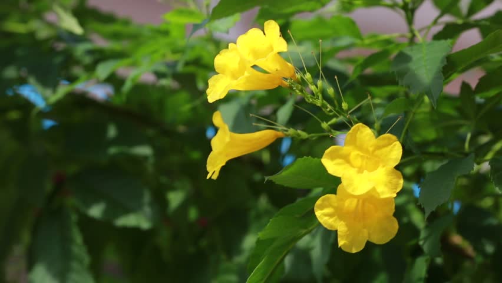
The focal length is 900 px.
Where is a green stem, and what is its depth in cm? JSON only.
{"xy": [411, 115], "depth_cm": 49.4}
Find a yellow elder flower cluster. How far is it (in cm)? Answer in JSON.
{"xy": [344, 162], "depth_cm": 45.2}
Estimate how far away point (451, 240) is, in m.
0.71
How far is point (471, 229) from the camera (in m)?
0.67
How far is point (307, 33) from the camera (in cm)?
65.8
